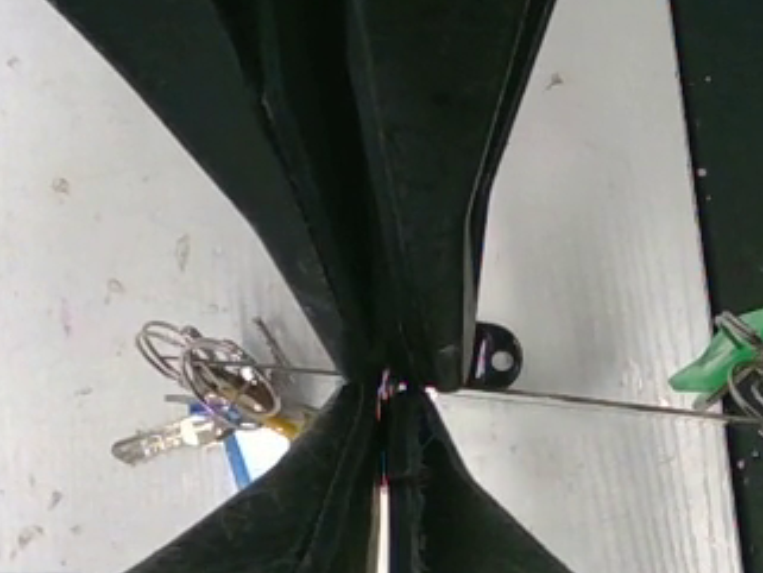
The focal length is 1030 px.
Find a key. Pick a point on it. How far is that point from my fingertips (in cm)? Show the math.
Where the fingertips would meet: pixel (386, 410), depth ~ 14.9 cm
Key: pixel (200, 429), depth ~ 30.9 cm
Ahead = object depth - fingertip depth = 30.9 - 14.9 = 16.0 cm
Right of the fingertips ~ -6.1 cm
Down from the fingertips ~ 2.4 cm
Straight-line distance = sqrt(ahead**2 + right**2 + down**2) = sqrt(16.0**2 + (-6.1)**2 + 2.4**2) = 17.3 cm
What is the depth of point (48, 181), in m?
0.321
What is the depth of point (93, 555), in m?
0.307
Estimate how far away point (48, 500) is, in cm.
31.0
